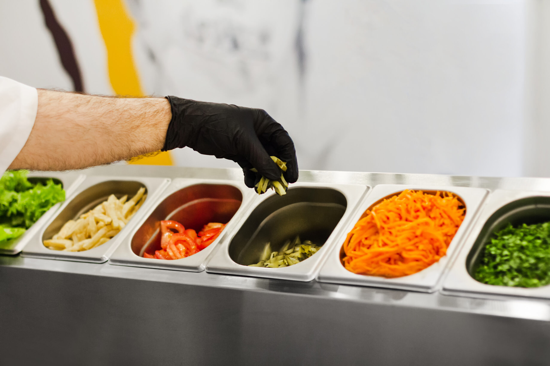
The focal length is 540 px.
How long is the stainless steel food pan at (413, 280), measured along its longest visible side? About 0.231m.
How long is the empty metal compartment at (285, 225), measured along its longest visible side? About 0.282m.
the empty metal compartment at (285, 225) how wide About 0.152m.
distance camera the stainless steel food pan at (413, 280) About 0.624m.
What's the stainless steel food pan at (413, 280)'s width? About 0.142m.
The black nitrile glove and the empty metal compartment at (285, 225): which of them is farther from the lens? The empty metal compartment.
